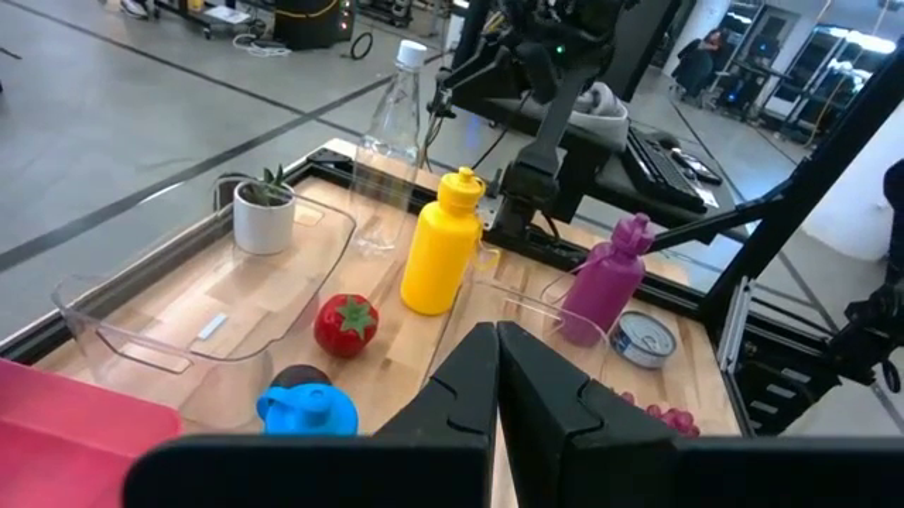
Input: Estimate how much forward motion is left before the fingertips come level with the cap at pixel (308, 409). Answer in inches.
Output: About 3.5 inches.
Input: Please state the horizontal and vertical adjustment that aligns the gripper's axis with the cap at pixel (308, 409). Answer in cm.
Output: Move 8.3 centimetres left and 9.2 centimetres down.
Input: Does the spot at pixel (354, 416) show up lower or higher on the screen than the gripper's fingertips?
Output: In the picture, the spot at pixel (354, 416) appears lower than the gripper's fingertips.
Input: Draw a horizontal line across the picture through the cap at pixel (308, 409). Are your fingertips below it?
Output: No.
